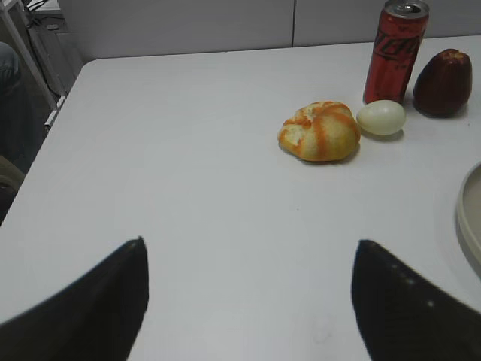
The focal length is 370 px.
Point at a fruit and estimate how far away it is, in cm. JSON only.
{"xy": [443, 83], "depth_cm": 49.4}
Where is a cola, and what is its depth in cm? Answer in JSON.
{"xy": [396, 50], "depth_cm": 47.9}
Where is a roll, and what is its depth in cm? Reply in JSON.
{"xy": [319, 131], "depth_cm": 46.0}
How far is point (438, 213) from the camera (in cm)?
41.7
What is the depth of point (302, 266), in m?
0.380
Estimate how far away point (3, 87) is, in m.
0.958
